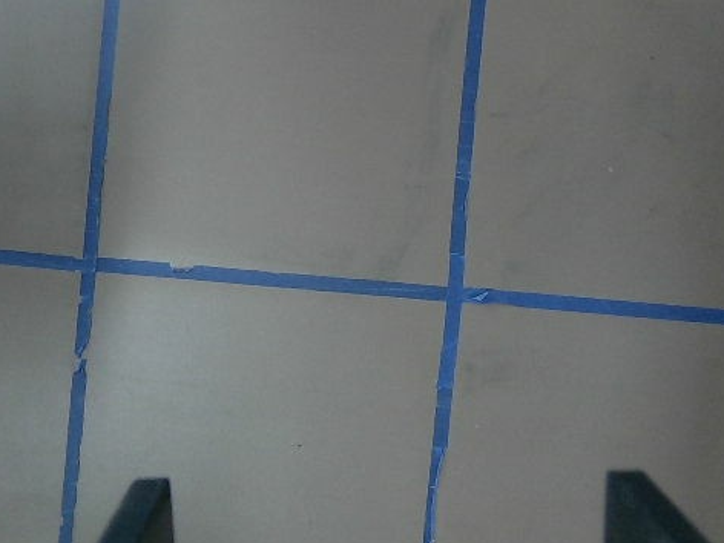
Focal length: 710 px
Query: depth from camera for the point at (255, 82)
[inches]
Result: 18.2in.
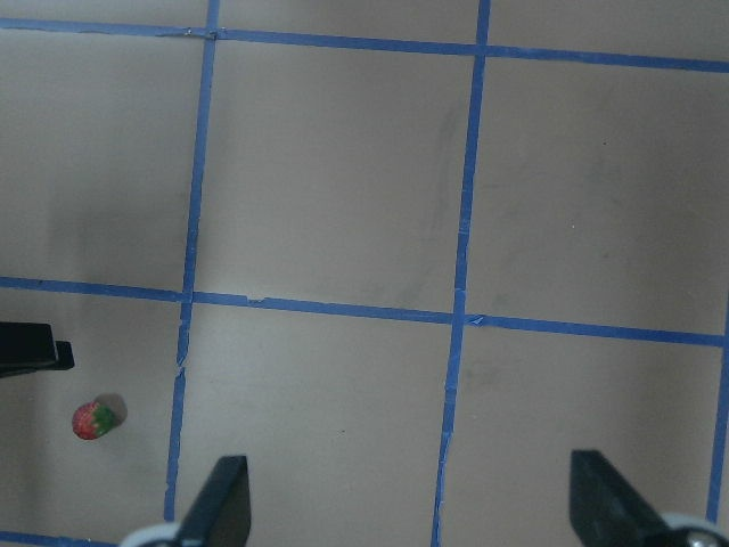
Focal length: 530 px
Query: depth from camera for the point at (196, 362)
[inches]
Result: 18.8in.
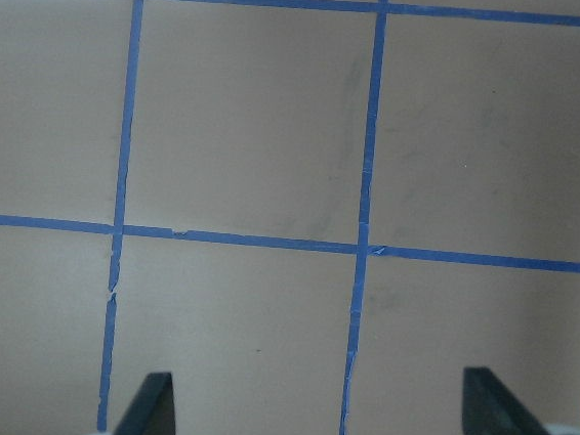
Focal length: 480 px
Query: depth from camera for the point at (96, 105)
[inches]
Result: 18.5in.
